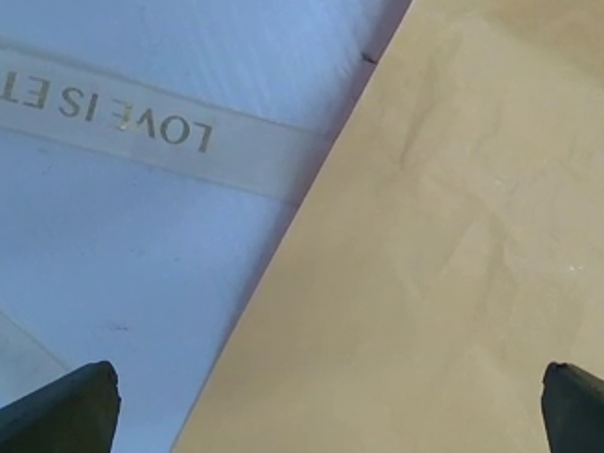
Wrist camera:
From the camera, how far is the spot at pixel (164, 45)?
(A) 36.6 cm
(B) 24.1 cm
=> (B) 24.1 cm
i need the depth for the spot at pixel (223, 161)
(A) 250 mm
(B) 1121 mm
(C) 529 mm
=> (A) 250 mm
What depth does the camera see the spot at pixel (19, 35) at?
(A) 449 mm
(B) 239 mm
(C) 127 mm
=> (B) 239 mm
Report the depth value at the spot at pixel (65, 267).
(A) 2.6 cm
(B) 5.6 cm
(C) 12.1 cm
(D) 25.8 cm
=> (D) 25.8 cm
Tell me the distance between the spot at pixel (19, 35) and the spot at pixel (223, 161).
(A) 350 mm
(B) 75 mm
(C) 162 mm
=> (B) 75 mm
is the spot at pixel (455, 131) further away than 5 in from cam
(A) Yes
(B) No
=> (A) Yes
